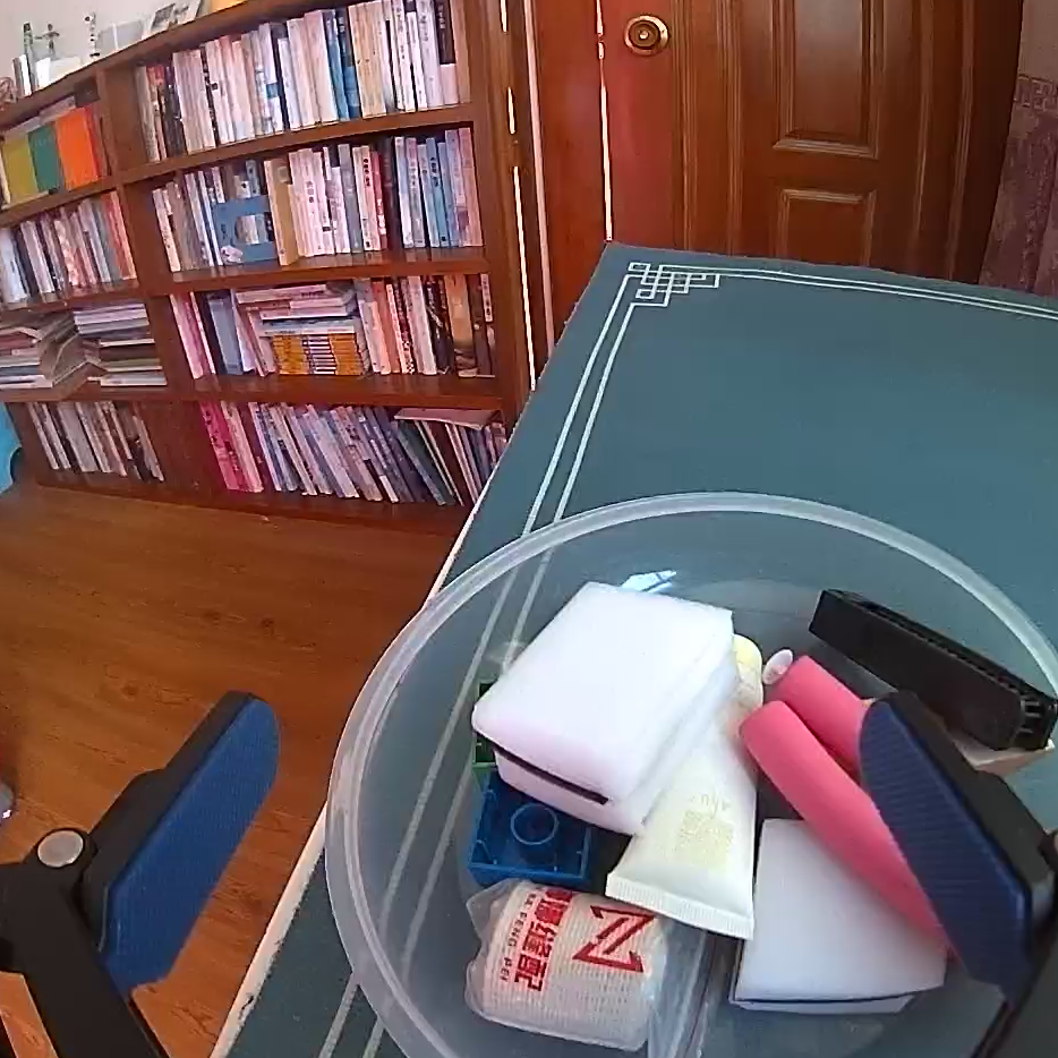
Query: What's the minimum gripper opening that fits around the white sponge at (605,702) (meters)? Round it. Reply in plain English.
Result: The real-world width of the white sponge at (605,702) is close to 0.07 meters.
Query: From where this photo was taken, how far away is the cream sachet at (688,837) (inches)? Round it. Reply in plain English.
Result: In this image, the depth of the cream sachet at (688,837) is roughly 6 inches.
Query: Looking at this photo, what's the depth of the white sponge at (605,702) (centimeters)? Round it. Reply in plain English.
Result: Seen from the camera, the white sponge at (605,702) lies at a depth of 16 centimeters.
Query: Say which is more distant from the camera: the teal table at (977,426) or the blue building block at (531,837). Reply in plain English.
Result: Of the teal table at (977,426) and the blue building block at (531,837), the one farther from the camera is the teal table.
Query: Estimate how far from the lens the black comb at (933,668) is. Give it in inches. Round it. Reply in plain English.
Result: The black comb at (933,668) has a depth from the camera of 7 inches.
